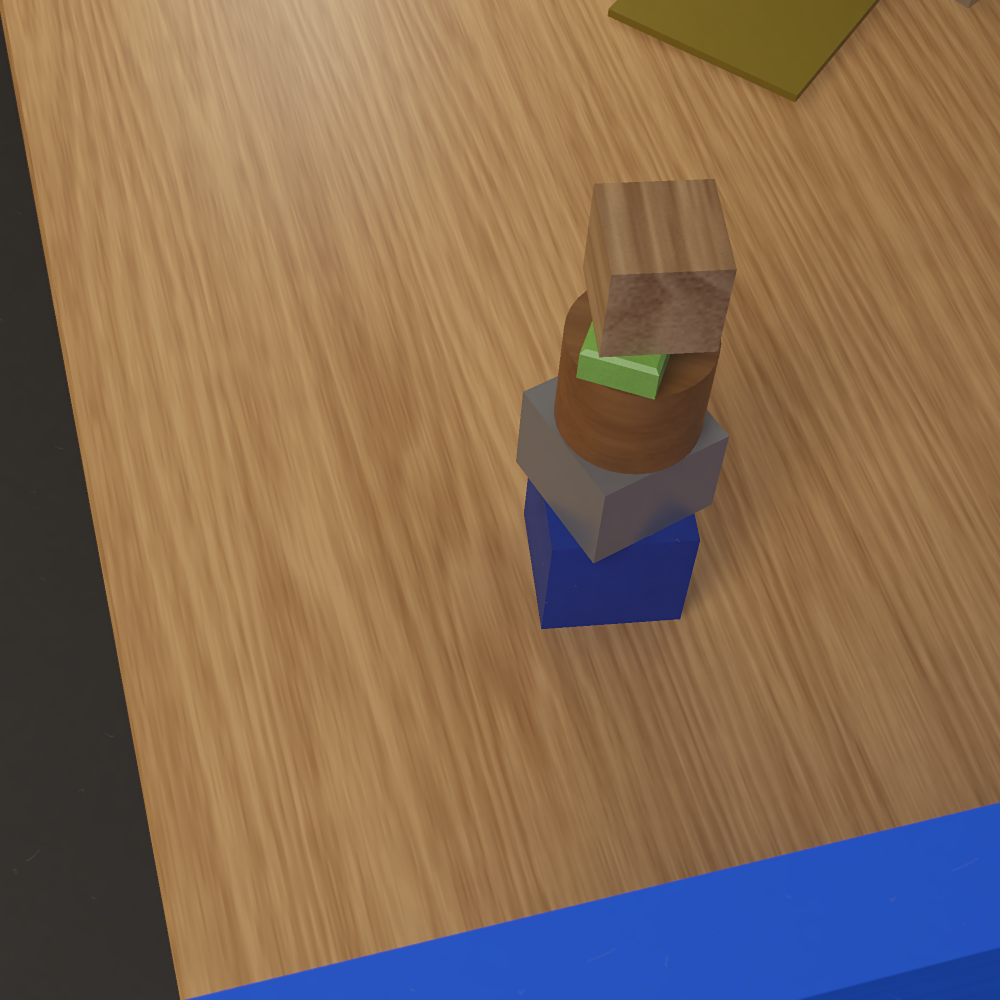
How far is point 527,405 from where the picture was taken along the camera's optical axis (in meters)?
0.62

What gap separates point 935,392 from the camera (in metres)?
0.75

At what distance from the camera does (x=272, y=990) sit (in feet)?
0.79

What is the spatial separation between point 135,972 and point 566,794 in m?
0.69

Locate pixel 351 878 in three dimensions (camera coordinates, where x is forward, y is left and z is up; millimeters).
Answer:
(614, 50, -127)

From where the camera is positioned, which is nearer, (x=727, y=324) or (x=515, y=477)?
(x=515, y=477)

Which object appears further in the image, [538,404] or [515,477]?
[515,477]

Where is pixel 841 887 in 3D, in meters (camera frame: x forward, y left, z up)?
(0.253, -0.047, -0.053)

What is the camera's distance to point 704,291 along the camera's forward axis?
1.773 feet

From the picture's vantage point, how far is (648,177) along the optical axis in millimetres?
815

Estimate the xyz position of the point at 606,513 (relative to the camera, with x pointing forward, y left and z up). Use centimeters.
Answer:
(60.8, -3.5, -0.4)

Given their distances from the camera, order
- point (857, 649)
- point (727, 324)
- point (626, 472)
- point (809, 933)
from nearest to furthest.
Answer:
point (809, 933)
point (626, 472)
point (857, 649)
point (727, 324)

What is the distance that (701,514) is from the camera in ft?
2.33

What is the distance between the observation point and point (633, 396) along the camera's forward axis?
0.57 metres

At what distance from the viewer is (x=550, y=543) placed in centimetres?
63.6

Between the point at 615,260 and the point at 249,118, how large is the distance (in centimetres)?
33.9

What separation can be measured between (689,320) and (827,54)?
0.36m

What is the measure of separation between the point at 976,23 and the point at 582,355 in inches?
16.81

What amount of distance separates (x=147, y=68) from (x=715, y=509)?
340 mm

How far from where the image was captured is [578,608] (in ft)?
2.19

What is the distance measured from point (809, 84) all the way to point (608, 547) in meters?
0.33

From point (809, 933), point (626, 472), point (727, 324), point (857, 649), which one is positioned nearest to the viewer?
point (809, 933)

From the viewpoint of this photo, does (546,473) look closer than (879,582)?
Yes
